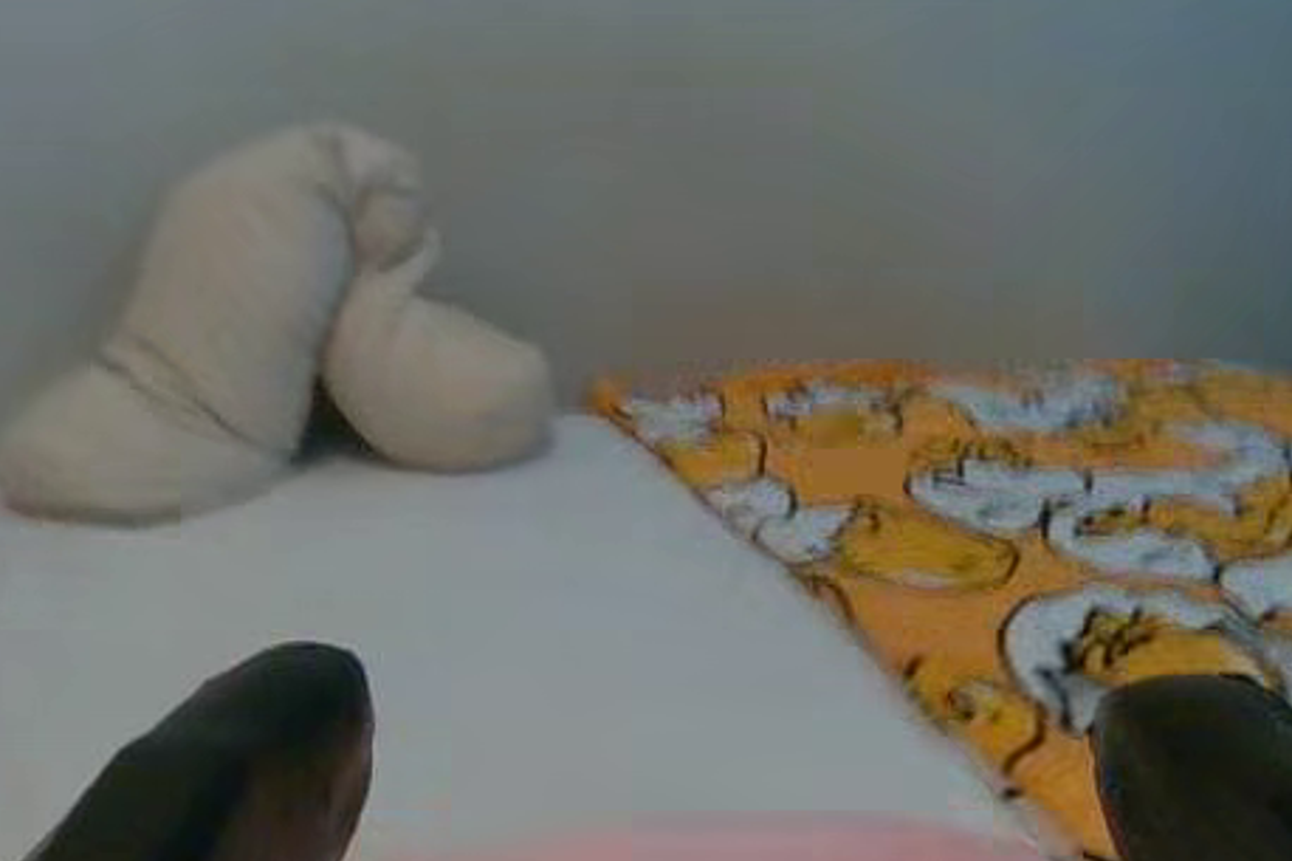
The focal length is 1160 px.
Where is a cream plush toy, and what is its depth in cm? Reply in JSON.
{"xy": [249, 334], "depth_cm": 97.5}
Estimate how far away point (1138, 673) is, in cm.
67.0
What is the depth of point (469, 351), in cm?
102.9
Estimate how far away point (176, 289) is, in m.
0.972
